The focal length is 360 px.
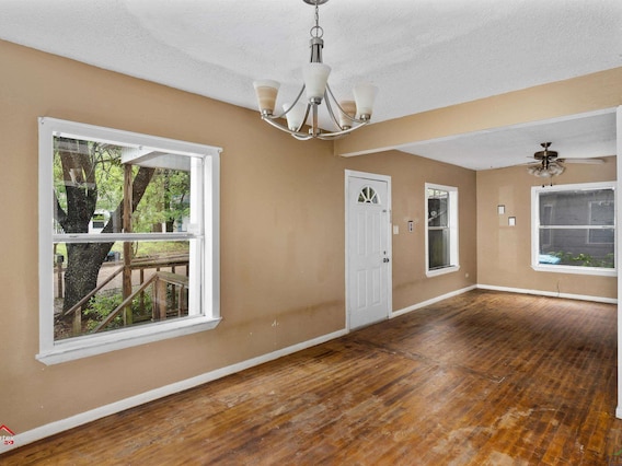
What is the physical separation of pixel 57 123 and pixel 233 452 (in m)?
2.44

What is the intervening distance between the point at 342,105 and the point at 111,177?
6.11ft

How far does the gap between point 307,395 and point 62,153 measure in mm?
2597

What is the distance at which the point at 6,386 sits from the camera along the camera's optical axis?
227 centimetres

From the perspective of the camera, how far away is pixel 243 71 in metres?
2.73

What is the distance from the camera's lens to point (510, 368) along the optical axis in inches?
139

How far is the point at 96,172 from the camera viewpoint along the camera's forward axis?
2.73 meters

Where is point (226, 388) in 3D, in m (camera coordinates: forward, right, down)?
(3.10, -0.73, 1.33)

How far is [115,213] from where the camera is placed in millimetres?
2819

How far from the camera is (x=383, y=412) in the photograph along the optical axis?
106 inches

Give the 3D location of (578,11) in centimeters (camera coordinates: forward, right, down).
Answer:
(200, 146, -121)

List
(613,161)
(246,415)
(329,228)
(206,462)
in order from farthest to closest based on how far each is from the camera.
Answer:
(613,161) → (329,228) → (246,415) → (206,462)

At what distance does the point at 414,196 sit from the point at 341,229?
1.95 m

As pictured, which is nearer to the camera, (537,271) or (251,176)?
(251,176)

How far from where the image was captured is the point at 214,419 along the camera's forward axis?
103 inches

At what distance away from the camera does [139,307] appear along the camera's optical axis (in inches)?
119

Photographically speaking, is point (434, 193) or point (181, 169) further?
point (434, 193)

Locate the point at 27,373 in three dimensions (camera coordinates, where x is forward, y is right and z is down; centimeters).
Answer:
(235, -185, 92)

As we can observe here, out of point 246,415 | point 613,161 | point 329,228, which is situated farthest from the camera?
point 613,161

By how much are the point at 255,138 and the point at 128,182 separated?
4.20ft

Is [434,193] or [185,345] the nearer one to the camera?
[185,345]

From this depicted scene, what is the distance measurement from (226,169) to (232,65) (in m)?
1.00

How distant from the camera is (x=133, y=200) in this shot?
2927 mm
